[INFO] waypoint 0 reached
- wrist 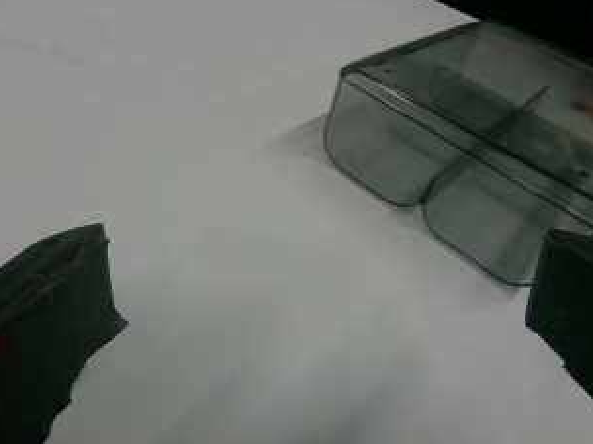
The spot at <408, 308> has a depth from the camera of 16.9 centimeters.
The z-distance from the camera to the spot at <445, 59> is 28.8 centimeters.
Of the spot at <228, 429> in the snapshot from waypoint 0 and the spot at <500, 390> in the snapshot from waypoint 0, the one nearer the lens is the spot at <228, 429> in the snapshot from waypoint 0.
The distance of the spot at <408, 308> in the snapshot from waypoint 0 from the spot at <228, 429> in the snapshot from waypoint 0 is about 8.3 centimeters.
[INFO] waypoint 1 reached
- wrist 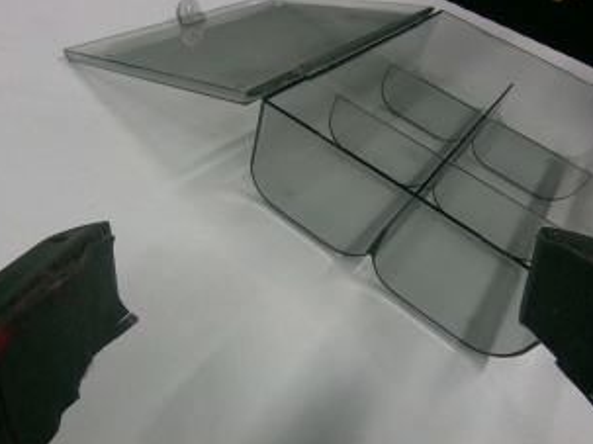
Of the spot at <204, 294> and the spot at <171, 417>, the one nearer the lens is the spot at <171, 417>.
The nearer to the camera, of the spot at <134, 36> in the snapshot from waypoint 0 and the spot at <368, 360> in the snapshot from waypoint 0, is the spot at <368, 360> in the snapshot from waypoint 0.
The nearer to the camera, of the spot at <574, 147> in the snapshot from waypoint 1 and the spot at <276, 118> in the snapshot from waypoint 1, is the spot at <276, 118> in the snapshot from waypoint 1.
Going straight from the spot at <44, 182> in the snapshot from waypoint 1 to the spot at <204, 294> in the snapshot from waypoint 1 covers 7.8 centimeters.
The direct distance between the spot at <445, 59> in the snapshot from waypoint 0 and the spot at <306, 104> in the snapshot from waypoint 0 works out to 10.3 centimeters.
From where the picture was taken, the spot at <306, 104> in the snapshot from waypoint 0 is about 26.5 centimeters away.
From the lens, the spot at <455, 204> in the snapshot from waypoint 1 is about 21.0 centimeters away.
